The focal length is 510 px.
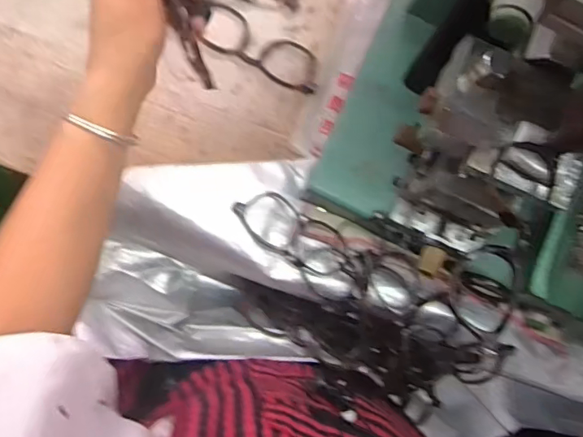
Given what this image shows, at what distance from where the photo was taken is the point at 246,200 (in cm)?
51.0

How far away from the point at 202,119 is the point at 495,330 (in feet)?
1.266

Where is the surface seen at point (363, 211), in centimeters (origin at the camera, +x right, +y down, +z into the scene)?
(7.0, -0.7, 50.1)

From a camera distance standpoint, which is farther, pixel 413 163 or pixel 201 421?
pixel 413 163

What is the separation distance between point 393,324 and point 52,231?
0.313m

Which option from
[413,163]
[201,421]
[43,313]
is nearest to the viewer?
[201,421]

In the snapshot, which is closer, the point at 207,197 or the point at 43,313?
the point at 43,313

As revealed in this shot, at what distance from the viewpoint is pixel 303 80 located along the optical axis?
57.2cm

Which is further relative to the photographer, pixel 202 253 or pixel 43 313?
pixel 202 253

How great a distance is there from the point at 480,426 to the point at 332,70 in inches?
27.17

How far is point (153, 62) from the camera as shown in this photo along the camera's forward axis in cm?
40.6

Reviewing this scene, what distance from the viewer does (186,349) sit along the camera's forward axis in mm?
494

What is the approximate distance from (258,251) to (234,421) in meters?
0.221

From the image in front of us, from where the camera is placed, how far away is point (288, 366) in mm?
482

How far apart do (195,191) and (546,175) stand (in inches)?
12.27

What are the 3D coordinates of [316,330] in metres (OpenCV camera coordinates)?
(0.026, 0.115, 0.519)

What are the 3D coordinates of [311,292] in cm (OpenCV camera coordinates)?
(1.9, 7.4, 50.4)

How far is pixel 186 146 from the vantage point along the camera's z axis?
0.536 meters

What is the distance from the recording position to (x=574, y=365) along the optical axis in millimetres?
537

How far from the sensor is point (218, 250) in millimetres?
516

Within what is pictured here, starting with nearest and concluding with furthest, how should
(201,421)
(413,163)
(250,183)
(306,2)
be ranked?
(201,421) < (413,163) < (250,183) < (306,2)

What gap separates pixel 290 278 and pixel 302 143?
0.150 m

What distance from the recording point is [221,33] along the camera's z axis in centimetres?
56.8
